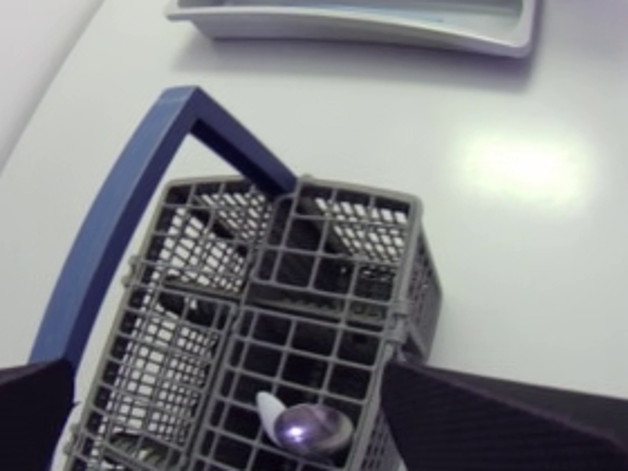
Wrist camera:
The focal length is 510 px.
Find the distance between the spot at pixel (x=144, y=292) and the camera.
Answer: 10.3 inches
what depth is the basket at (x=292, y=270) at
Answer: 9.4 inches
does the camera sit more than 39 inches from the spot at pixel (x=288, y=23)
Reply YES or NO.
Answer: NO
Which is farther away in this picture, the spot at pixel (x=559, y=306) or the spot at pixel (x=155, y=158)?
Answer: the spot at pixel (x=559, y=306)
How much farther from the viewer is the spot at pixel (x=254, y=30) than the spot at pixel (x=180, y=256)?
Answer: 7.9 inches
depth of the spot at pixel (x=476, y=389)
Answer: 3.0 inches
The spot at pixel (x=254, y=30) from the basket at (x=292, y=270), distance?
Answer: 12.7 inches
